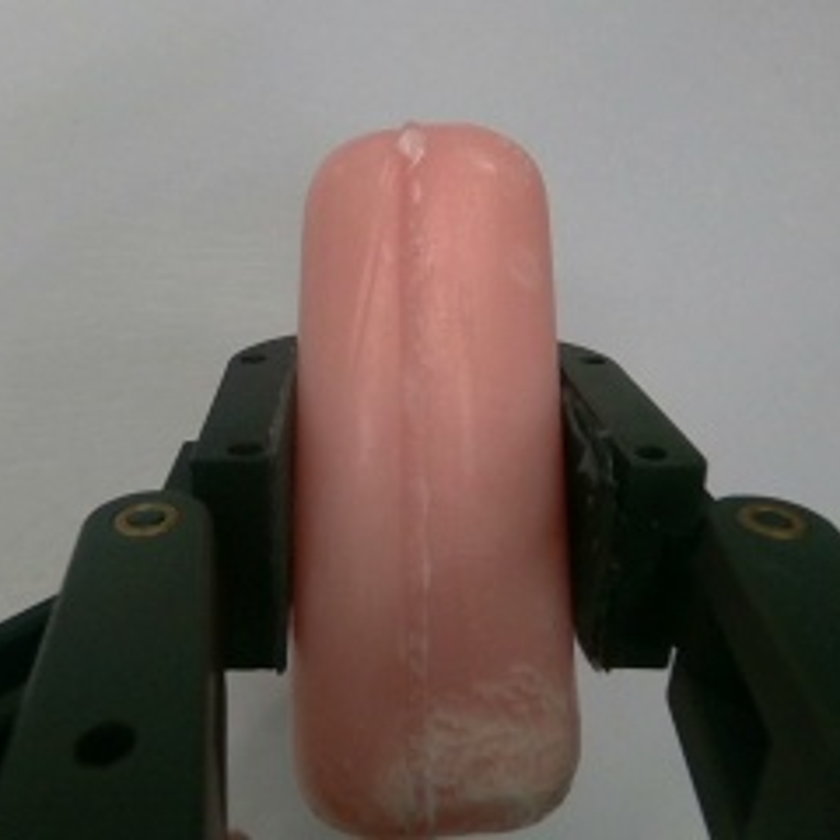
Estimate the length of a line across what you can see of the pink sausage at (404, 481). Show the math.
Real size ≈ 3.1 cm
Endpoints: (298, 488), (560, 473)
Size in pixels = sqrt((560 - 298)^2 + (488 - 473)^2) = 262 px
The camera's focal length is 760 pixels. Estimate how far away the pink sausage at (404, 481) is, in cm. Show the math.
Depth = focal length * real size / size in pixels = 760 * 3.1 / 262 = 9.0 cm
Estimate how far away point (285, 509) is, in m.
0.09
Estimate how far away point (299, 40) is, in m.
0.19
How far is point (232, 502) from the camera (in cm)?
8.0
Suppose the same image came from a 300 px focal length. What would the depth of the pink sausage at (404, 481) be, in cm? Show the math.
Depth = focal length * real size / size in pixels = 300 * 3.1 / 262 = 3.5 cm
